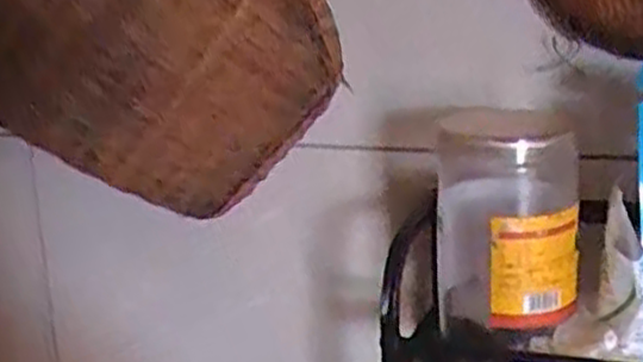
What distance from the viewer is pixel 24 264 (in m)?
0.888

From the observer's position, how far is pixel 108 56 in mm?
636

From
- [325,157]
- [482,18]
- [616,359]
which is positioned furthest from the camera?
[325,157]

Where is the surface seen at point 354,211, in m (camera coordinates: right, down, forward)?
(0.026, 0.024, 0.686)

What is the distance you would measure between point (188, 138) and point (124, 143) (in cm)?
4.7

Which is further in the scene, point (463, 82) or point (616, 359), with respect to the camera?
point (463, 82)

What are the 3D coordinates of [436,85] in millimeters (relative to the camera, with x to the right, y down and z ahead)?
(84, -70, 622)

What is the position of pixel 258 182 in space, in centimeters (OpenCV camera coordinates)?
(-4.9, 0.1, 68.3)

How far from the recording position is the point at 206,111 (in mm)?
628

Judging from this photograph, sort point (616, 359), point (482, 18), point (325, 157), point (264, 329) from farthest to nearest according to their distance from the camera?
point (264, 329) → point (325, 157) → point (482, 18) → point (616, 359)

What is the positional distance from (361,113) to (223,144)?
0.352 feet

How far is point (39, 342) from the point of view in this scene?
0.926 m

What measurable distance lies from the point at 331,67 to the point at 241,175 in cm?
12.0

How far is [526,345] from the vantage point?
499 millimetres

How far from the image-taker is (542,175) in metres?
0.494

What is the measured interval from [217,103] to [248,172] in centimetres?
7.6

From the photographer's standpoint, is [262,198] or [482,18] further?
[262,198]

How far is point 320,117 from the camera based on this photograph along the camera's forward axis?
2.118 feet

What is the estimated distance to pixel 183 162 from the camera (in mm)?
663

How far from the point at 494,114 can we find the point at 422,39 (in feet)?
0.318

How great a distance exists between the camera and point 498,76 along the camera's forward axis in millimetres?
609

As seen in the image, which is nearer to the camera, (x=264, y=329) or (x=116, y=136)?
(x=116, y=136)

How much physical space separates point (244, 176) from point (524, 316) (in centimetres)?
27.0
